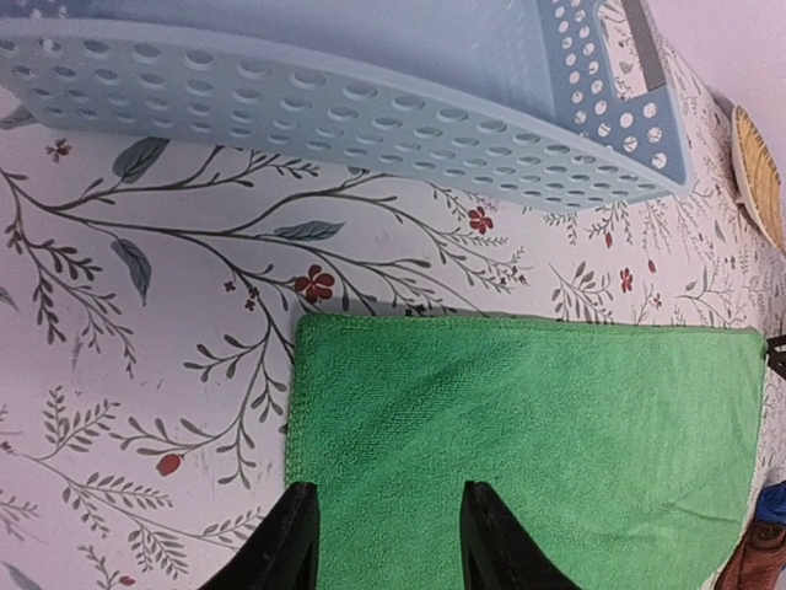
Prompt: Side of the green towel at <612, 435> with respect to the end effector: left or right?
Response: Right.

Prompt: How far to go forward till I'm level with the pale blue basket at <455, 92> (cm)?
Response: 5.3 cm.

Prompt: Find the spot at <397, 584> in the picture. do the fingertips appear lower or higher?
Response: Higher.

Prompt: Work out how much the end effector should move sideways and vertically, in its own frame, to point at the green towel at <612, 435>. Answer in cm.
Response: 14.4 cm to the right, 9.9 cm down.

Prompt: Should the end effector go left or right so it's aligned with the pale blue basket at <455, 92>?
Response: Right.

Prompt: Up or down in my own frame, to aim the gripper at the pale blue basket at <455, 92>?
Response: Up.

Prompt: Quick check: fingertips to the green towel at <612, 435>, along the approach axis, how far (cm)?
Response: 10.9 cm.

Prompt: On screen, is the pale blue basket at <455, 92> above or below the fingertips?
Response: Above.

